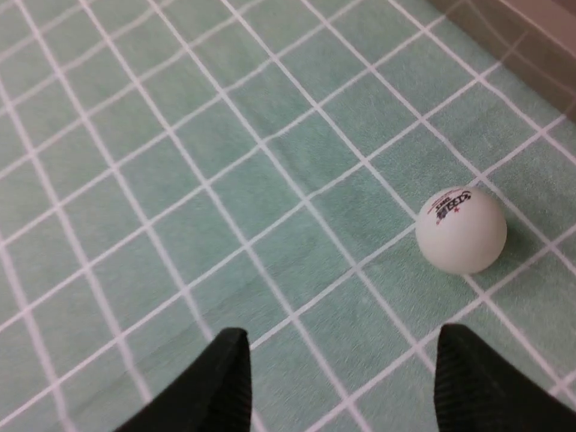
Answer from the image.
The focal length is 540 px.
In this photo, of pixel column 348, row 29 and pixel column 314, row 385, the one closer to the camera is pixel column 314, row 385.
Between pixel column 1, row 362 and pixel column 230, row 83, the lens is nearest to pixel column 1, row 362.
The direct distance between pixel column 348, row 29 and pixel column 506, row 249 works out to 179 millimetres.
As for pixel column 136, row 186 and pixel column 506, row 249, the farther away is pixel column 136, row 186.
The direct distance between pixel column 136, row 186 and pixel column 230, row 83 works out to 90 millimetres.
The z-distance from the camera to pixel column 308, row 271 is 287 millimetres.
